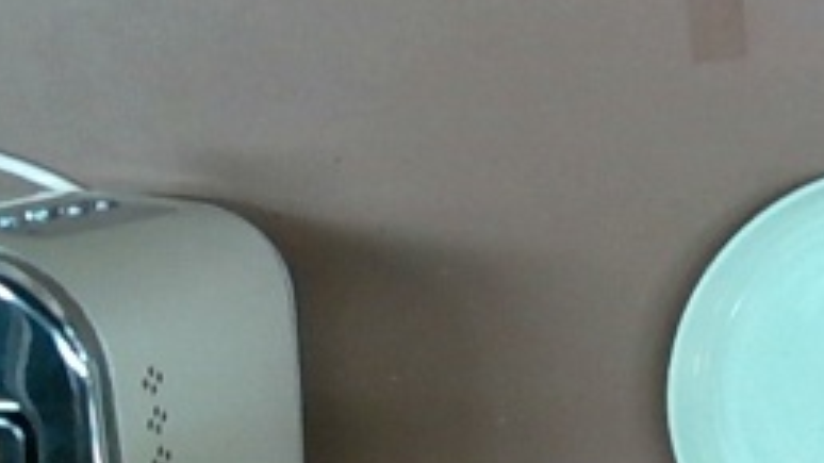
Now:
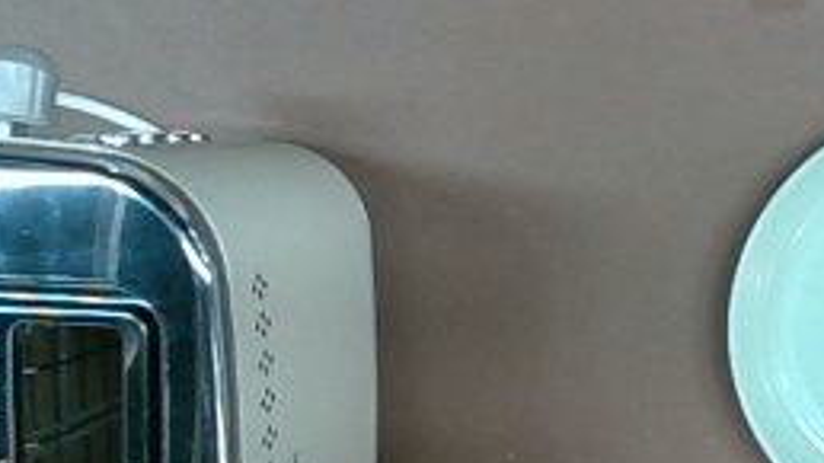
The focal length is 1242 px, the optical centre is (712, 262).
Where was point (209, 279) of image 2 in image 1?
[89, 381]
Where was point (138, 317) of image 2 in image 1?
[13, 423]
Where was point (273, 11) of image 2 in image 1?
[191, 62]
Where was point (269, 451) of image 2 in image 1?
out of view
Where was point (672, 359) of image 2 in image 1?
[612, 424]
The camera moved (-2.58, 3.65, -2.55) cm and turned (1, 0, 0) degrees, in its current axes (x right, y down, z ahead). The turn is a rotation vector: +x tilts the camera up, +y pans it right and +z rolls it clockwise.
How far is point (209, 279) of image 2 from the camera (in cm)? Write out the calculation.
Match in image 1: (89, 381)
Lens distortion: small
With the camera's turn undone = (89, 381) rotated by (-1, 0, 0) degrees = (88, 403)
Disparity in y = 403 - 279 = 124 px
Pixels from centre = 403 - 262 = 141 px
Depth = (focal length × move down - pixels from centre × move ahead) / disparity = (1242 × 3.65 - 141 × (-2.55)) / 124 = (4533.3 - (-359.55)) / 124 = 4892.85 / 124 = 39.5 cm
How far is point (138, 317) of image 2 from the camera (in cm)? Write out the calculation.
Match in image 1: (13, 423)
Lens distortion: small
With the camera's turn undone = (13, 423) rotated by (-1, 0, 0) degrees = (11, 445)
Disparity in y = 445 - 317 = 128 px
Pixels from centre = 445 - 262 = 183 px
Depth = (focal length × move down - pixels from centre × move ahead) / disparity = (1242 × 3.65 - 183 × (-2.55)) / 128 = (4533.3 - (-466.65)) / 128 = 4999.95 / 128 = 39.1 cm
